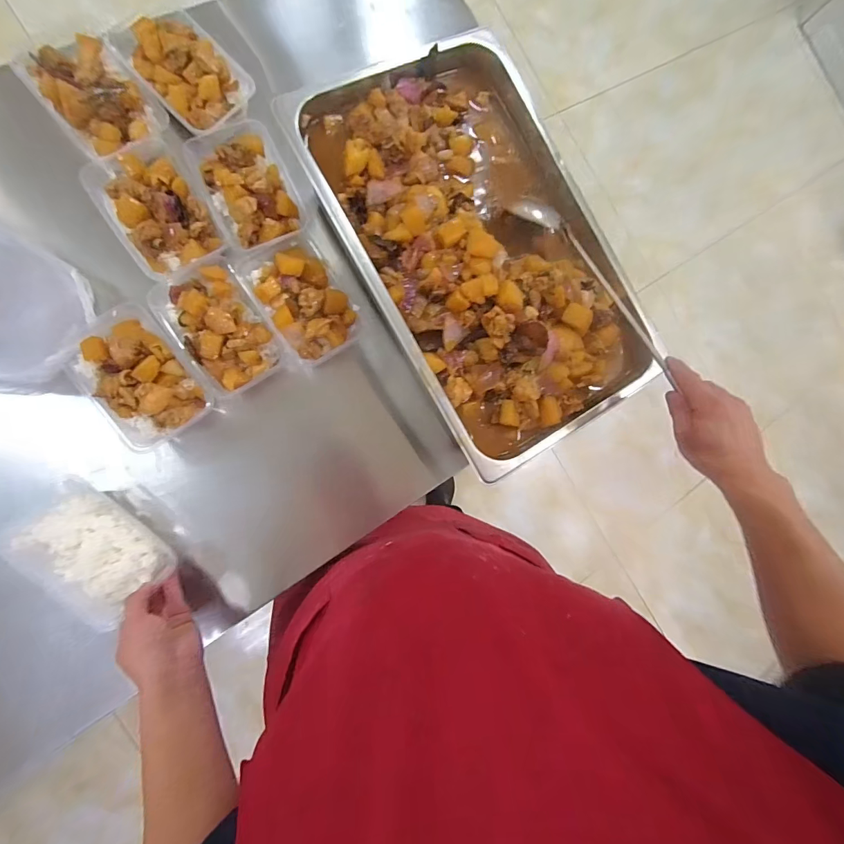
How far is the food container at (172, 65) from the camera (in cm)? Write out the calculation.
Edge pixels: (139, 17), (230, 120)
True size ≈ 18.5 cm
Size in pixels = √((230 − 139)² + (120 − 17)²) = 137 px
Focal length ≈ 410 px
Distance from the camera = focal length × true size ÷ size in pixels = 410 × 18.5 ÷ 137 = 55.4 cm
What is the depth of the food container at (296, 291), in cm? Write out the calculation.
Edge pixels: (256, 251), (330, 356)
True size ≈ 17.5 cm
Size in pixels = √((330 − 256)² + (356 − 251)²) = 128 px
Distance from the camera = focal length × true size ÷ size in pixels = 410 × 17.5 ÷ 128 = 56.1 cm
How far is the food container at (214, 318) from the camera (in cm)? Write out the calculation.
Edge pixels: (180, 276), (256, 384)
True size ≈ 17.4 cm
Size in pixels = √((256 − 180)² + (384 − 276)²) = 132 px
Distance from the camera = focal length × true size ÷ size in pixels = 410 × 17.4 ÷ 132 = 54.0 cm
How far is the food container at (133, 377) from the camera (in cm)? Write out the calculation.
Edge pixels: (99, 317), (193, 424)
True size ≈ 17.7 cm
Size in pixels = √((193 − 99)² + (424 − 317)²) = 142 px
Distance from the camera = focal length × true size ÷ size in pixels = 410 × 17.7 ÷ 142 = 51.1 cm
